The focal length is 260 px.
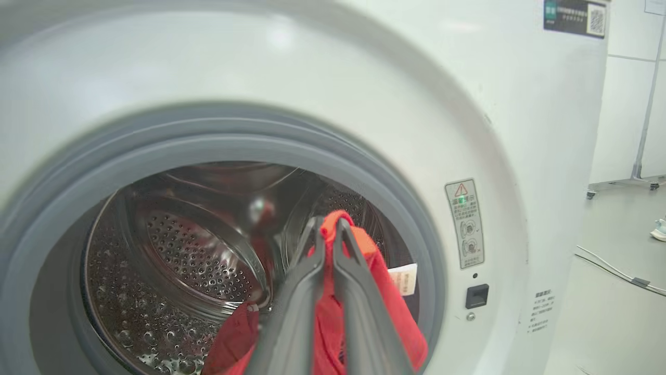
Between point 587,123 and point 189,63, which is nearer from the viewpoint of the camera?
point 189,63

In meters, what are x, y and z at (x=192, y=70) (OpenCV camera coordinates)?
(-0.064, -0.051, 0.113)

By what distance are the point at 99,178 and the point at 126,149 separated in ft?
0.064

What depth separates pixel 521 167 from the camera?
0.154 meters

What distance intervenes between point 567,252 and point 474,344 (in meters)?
0.099

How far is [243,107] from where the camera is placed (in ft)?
0.394

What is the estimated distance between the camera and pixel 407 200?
14.8cm

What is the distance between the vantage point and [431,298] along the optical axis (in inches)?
6.75

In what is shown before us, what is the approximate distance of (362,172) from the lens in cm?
13.6

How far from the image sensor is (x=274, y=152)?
127 mm

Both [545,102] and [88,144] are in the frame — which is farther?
[545,102]

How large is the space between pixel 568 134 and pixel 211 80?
21.1 cm

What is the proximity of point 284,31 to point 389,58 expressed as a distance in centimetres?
5.4

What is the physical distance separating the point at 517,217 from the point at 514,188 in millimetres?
23

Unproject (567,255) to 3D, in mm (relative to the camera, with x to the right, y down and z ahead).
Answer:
(171, 53, 176)

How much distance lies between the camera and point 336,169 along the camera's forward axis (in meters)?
0.133

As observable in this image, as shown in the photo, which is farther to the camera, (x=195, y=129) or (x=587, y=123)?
(x=587, y=123)

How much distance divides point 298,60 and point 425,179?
0.098 m

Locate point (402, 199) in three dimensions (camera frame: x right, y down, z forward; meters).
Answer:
(0.041, 0.010, 0.147)

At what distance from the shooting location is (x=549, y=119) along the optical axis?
0.493ft

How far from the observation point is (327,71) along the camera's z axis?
0.126m
